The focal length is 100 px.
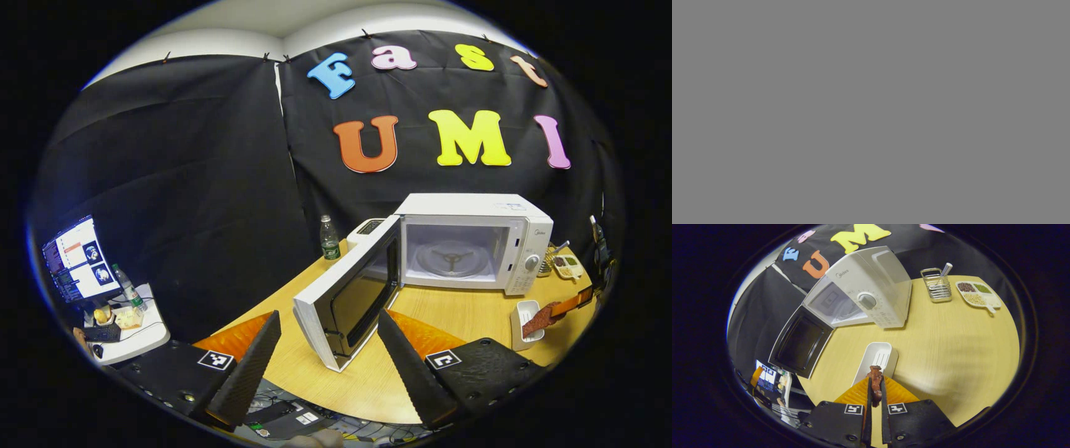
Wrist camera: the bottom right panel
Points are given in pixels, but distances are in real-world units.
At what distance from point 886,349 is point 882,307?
0.376 ft

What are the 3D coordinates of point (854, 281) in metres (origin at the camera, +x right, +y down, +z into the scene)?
(-0.037, -0.129, 0.166)

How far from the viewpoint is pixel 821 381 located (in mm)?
337

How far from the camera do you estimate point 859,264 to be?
128 millimetres

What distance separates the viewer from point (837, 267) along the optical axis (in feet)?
0.435

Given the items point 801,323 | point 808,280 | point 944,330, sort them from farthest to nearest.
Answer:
point 808,280, point 801,323, point 944,330

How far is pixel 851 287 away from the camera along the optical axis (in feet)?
0.592

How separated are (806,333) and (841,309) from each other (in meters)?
0.236

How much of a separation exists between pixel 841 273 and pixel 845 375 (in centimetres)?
31.7

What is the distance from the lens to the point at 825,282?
0.212 metres

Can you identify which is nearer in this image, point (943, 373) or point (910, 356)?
point (943, 373)

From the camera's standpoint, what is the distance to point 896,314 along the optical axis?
22.1 centimetres

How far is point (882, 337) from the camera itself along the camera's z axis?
303 millimetres

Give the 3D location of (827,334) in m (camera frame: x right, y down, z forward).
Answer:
(-0.230, -0.026, 0.472)

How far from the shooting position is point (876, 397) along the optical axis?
0.103 metres

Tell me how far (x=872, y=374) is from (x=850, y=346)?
9.18 inches

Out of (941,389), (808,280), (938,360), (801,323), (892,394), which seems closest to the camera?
(892,394)

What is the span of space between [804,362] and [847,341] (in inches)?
9.96

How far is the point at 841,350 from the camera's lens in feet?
1.228

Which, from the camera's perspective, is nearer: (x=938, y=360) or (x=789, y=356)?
(x=938, y=360)

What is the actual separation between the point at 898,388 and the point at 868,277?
0.207 m

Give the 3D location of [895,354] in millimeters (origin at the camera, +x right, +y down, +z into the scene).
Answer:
(51, 42, 218)

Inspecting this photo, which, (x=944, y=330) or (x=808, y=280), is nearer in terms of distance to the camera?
(x=944, y=330)
